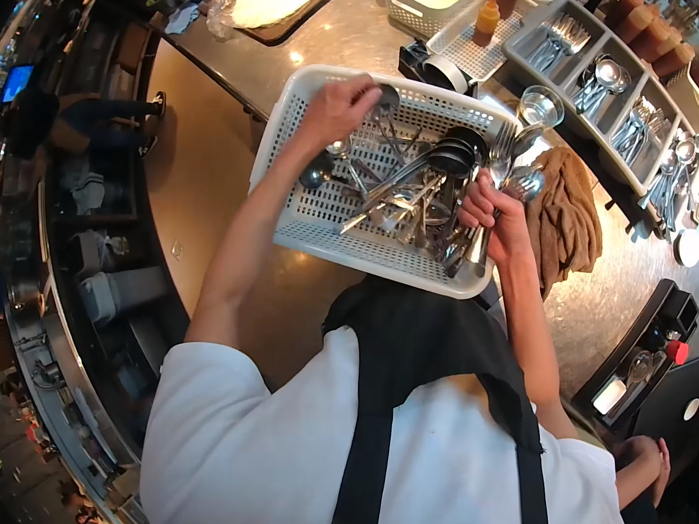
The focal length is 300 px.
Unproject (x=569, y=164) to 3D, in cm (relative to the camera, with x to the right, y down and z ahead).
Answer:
(40.6, -19.0, 43.3)

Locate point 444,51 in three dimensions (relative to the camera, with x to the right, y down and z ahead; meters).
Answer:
(0.178, -0.432, 0.480)

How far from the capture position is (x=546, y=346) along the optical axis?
13.70 inches

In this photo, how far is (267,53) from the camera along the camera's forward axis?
1.851ft

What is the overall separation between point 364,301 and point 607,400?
23.16 inches

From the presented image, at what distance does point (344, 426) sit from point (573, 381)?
594mm

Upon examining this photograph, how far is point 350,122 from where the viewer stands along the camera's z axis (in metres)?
0.355

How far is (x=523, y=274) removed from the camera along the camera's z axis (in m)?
0.354

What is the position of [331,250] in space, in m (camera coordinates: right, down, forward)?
(-0.027, -0.017, 0.456)

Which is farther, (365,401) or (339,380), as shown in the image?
(339,380)

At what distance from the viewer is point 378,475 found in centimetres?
15.4

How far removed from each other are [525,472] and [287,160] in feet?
1.357

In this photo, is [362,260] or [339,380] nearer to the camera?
[339,380]

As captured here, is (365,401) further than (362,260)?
No

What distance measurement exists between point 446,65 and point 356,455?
529 millimetres

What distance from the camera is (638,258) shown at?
0.425m

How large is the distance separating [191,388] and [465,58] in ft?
2.226

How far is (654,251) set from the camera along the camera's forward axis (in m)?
0.410

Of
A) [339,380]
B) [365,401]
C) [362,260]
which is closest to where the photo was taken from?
[365,401]

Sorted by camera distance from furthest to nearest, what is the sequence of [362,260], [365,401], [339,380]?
1. [362,260]
2. [339,380]
3. [365,401]

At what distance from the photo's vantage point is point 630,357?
15.77 inches

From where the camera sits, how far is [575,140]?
426 millimetres

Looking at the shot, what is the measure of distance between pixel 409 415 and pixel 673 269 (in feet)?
2.425
